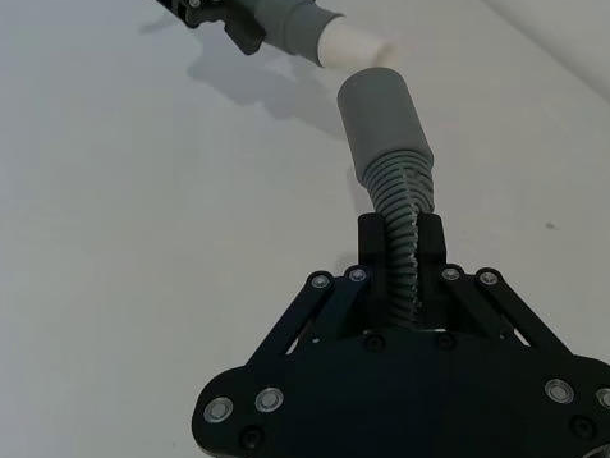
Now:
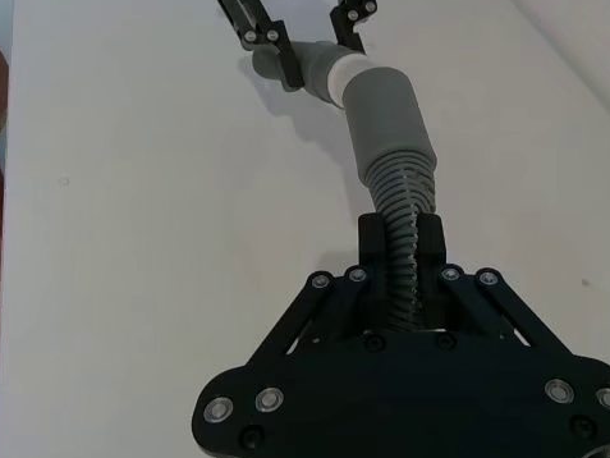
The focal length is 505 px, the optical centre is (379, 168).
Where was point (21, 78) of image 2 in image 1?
out of view
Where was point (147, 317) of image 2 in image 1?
[94, 348]
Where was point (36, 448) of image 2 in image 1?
out of view
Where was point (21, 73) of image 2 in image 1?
out of view
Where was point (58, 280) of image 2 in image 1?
out of view
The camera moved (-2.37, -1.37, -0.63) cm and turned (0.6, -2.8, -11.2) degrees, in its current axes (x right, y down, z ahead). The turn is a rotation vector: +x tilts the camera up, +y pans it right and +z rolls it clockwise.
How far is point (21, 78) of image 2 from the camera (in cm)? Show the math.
Match in image 1: out of view, so can't triangulate
Depth ≈ 35.8 cm
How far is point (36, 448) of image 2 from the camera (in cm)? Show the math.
Match in image 1: out of view, so can't triangulate
Depth ≈ 21.3 cm
